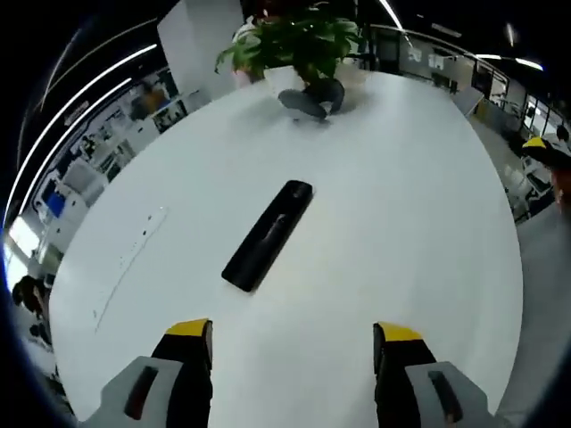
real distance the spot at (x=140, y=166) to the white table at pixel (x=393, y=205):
0.706 m
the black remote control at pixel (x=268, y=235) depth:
0.204 m
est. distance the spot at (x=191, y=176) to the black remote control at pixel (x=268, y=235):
0.236 m
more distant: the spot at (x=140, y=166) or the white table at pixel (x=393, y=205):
The spot at (x=140, y=166)
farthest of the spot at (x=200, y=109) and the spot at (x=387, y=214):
The spot at (x=200, y=109)
